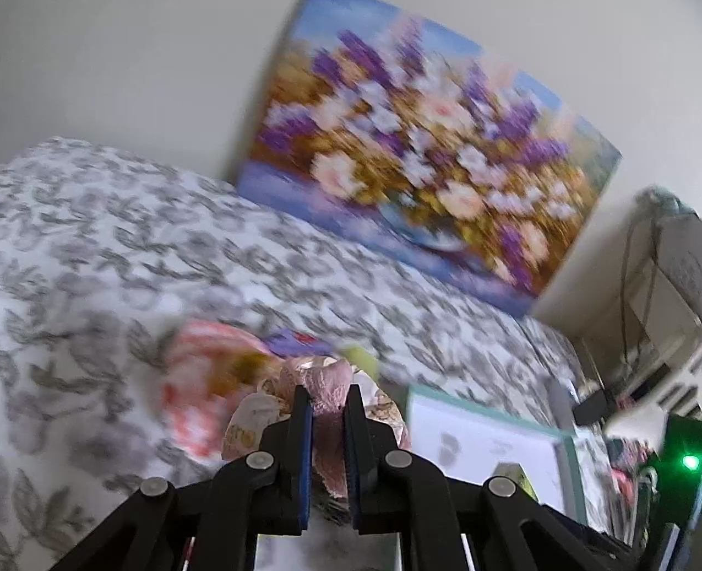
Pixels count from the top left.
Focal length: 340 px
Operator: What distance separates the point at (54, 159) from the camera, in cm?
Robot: 43.1 centimeters
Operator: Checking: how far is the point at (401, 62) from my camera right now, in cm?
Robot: 43.3 centimeters
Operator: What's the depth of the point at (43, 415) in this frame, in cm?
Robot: 18.0 centimeters
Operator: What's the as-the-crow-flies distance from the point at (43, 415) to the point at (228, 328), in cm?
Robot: 19.2 centimeters
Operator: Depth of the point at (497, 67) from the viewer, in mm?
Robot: 418 millimeters
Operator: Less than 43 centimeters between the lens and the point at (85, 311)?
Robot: yes
